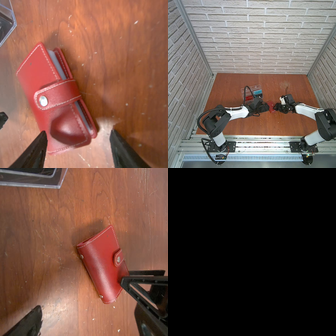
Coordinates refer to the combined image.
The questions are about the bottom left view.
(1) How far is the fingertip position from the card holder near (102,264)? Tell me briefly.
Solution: That's about 6.4 centimeters.
